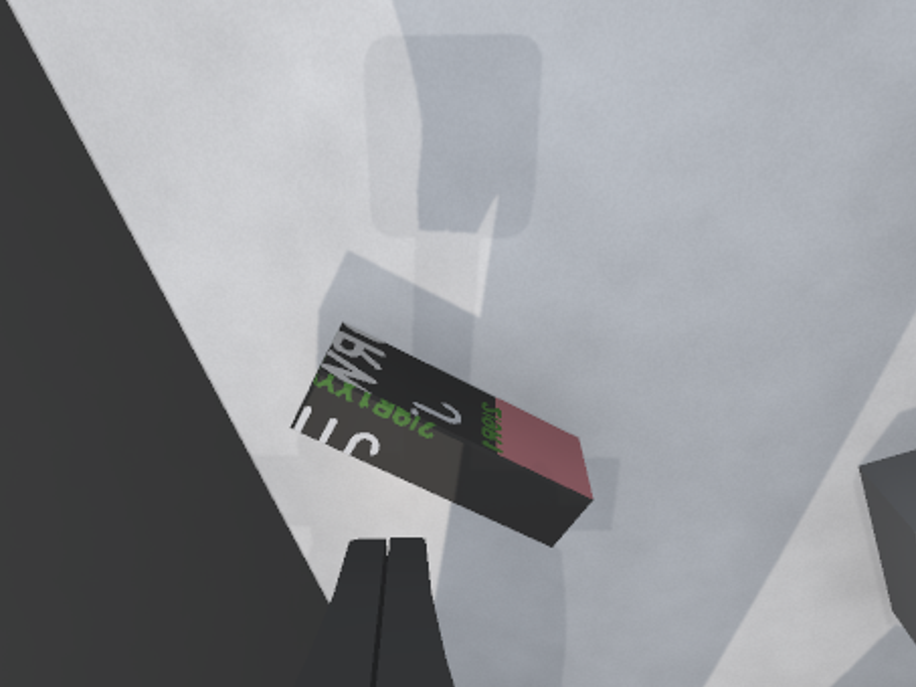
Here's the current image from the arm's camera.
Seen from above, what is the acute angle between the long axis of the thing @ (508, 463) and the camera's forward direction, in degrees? 65°
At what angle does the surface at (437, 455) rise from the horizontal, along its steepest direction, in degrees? 0°
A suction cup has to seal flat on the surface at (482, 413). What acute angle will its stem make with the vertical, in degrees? 90°
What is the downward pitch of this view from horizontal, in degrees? 63°
